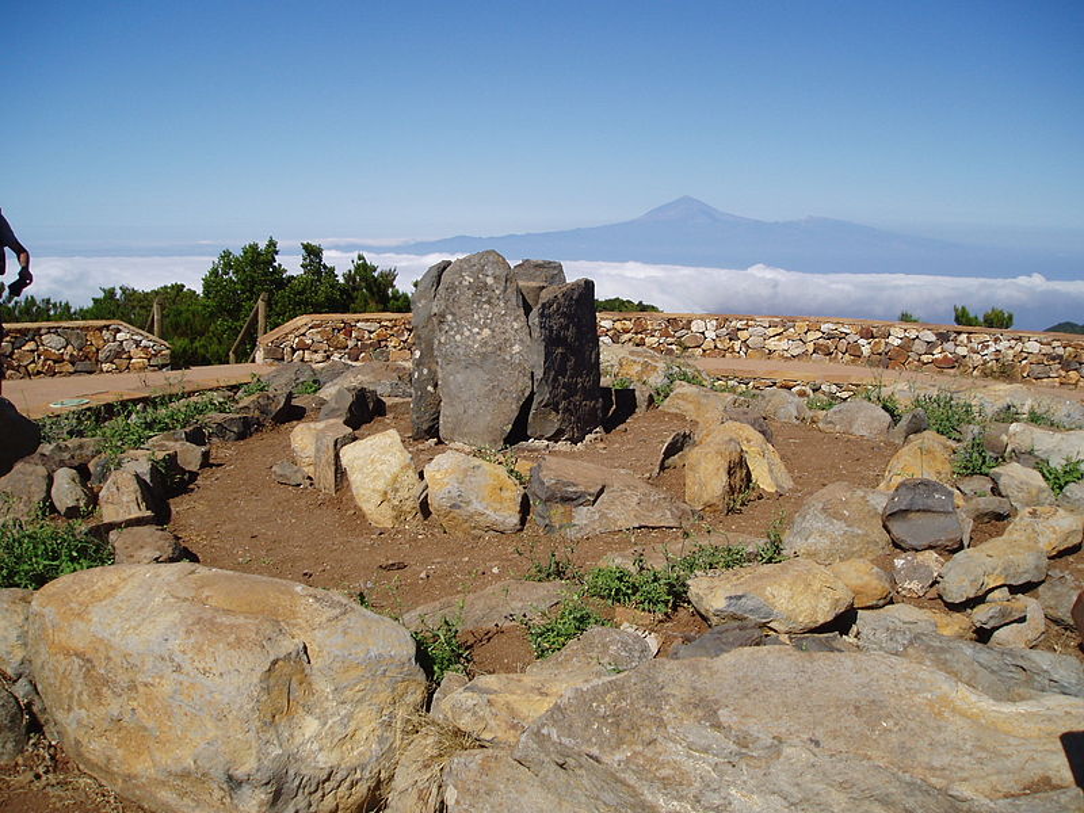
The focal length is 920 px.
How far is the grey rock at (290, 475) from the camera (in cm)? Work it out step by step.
Edges: (270, 471), (311, 480)
Real span ~ 37.7 cm
Span in the image = sqrt((311 - 270)**2 + (480 - 471)**2) = 42 px
Distance from the camera = focal length * real span / span in the image = 920 * 37.7 / 42 = 825.8 cm
